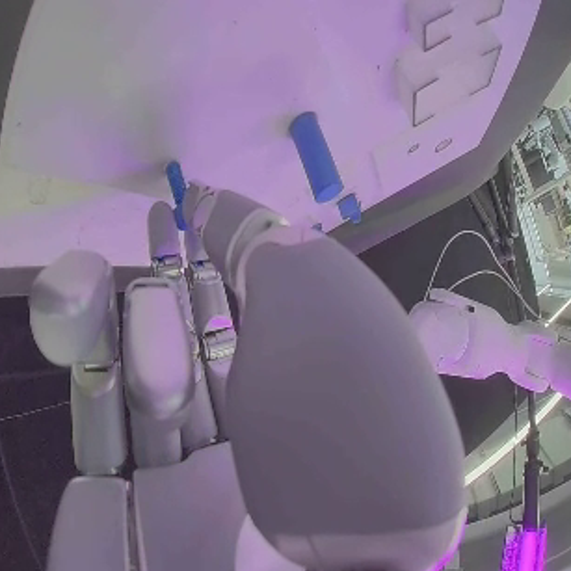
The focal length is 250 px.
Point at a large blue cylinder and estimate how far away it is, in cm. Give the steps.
Location: (322, 173)
Edges: (300, 116), (332, 199)
Span in the image = sqrt((332 - 300)^2 + (199 - 116)^2) = 89 px
Real span: about 4.1 cm
Depth = focal length * real span / span in the image = 250 * 4.1 / 89 = 11.5 cm
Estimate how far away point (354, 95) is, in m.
0.13
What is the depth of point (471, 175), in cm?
39.2
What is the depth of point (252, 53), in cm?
8.7
